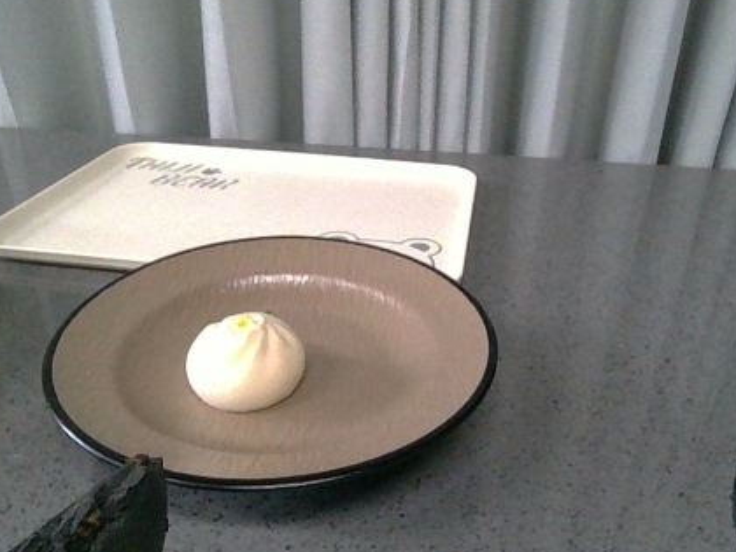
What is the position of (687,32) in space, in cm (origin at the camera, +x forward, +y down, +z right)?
(72.2, -25.0, 32.8)

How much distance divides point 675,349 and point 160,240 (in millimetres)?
390

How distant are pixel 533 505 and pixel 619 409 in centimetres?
9.5

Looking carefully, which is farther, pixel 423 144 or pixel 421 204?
pixel 423 144

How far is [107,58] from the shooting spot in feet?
2.589

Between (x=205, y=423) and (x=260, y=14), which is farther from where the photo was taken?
(x=260, y=14)

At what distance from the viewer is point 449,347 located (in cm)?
35.6

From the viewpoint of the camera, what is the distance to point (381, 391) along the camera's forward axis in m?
0.347

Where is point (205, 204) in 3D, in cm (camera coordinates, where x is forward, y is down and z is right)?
(63.8, -6.4, -14.6)

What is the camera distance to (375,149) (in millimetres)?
784

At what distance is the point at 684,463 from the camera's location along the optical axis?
0.335 metres

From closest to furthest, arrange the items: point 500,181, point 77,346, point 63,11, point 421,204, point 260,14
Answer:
point 77,346, point 421,204, point 500,181, point 260,14, point 63,11

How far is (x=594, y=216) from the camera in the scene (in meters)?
0.623

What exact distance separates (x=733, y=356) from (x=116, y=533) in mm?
425

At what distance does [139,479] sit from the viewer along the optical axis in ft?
0.293

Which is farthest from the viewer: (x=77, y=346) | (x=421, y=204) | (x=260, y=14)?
(x=260, y=14)

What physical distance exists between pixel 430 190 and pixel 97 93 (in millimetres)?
444

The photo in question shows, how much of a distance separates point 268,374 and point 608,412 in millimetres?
184

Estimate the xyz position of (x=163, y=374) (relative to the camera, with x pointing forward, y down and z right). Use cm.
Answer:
(35.8, 5.1, -10.5)

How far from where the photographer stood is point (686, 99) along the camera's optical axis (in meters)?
0.749

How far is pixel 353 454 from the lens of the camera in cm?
27.6

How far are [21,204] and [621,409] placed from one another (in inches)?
19.81

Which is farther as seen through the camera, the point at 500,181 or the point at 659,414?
the point at 500,181
